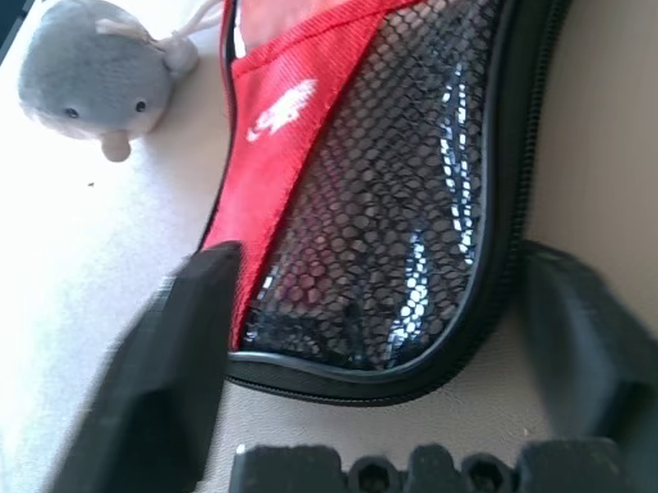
From the lens, the point at <575, 37> is about 15 cm away.
From the lens, the point at <449, 388> is about 14 cm away.
From the lens, the point at <652, 394> is about 8 cm away.
From the lens, the point at <181, 367> is about 8 cm away.
From the lens, the point at <151, 44> is about 24 cm away.
From the lens, the point at <600, 209> is about 13 cm away.
The point at <595, 227> appears at a camera distance of 13 cm.
The segment joining the point at <652, 394> and the point at <575, 37> has a length of 12 cm.
